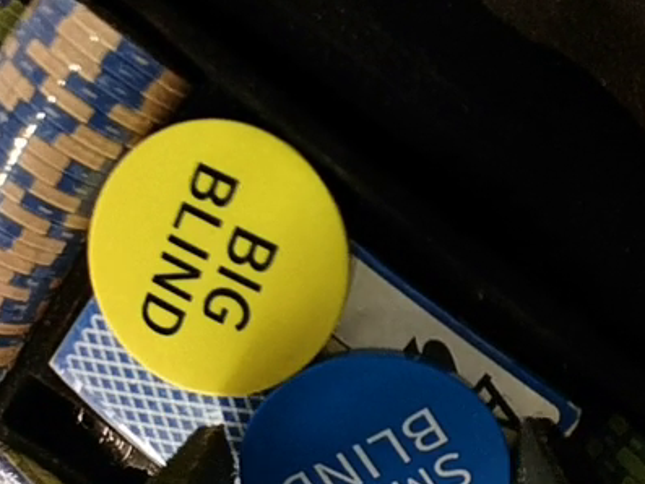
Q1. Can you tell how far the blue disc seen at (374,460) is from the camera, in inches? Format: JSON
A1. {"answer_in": 3.5}

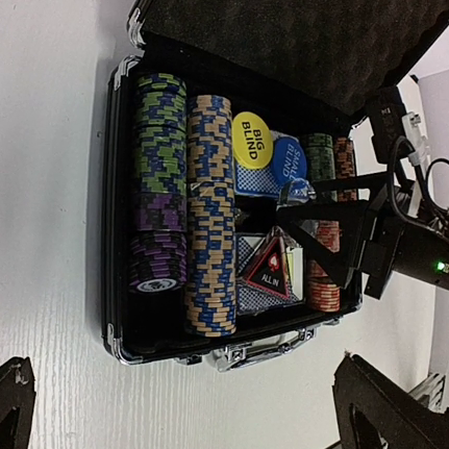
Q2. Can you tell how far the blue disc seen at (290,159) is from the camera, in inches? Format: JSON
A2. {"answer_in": 12.4}

